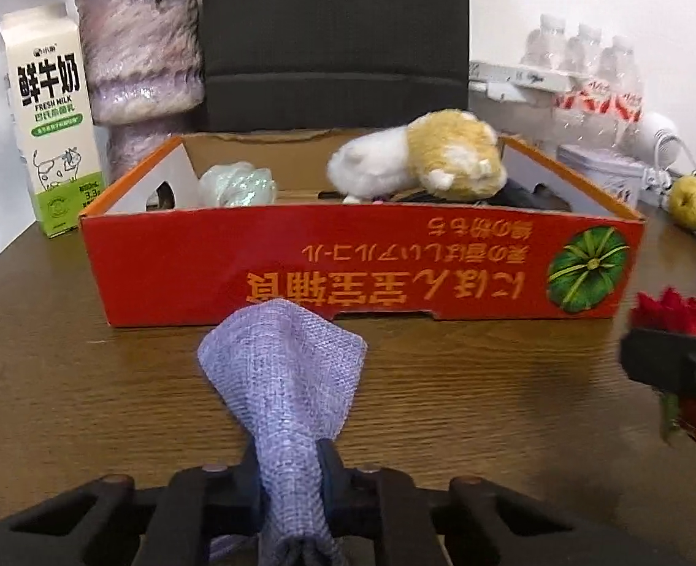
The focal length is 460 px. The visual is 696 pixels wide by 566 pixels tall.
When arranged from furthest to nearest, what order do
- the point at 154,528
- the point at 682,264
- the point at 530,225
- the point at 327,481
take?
the point at 682,264, the point at 530,225, the point at 327,481, the point at 154,528

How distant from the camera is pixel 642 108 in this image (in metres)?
0.553

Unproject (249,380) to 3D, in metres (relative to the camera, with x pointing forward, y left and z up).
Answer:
(0.155, 0.034, -0.034)

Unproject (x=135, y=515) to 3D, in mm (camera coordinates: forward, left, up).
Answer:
(80, 44, -49)

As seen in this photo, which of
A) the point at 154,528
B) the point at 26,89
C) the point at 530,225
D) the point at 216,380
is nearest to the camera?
the point at 154,528

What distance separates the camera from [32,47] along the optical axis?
30.0 cm

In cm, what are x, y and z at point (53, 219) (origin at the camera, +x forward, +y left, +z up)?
(37.6, 28.1, 7.0)

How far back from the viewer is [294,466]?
0.111 metres

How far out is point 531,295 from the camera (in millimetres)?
257

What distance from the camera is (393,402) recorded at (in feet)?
0.669

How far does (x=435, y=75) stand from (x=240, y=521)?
430 millimetres

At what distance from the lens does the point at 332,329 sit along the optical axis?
216 mm

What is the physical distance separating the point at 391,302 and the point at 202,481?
0.577 ft

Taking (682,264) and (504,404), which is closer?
(504,404)

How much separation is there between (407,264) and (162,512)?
7.42 inches

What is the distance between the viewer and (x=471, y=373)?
0.225 metres

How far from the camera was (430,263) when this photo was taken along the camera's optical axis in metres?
0.240

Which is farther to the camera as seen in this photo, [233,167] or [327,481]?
[233,167]

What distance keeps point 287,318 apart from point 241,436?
0.055 m

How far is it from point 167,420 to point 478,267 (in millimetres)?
177

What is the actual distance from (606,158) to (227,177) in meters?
0.429

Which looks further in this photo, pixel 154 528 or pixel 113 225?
pixel 113 225

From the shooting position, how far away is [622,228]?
9.38 inches
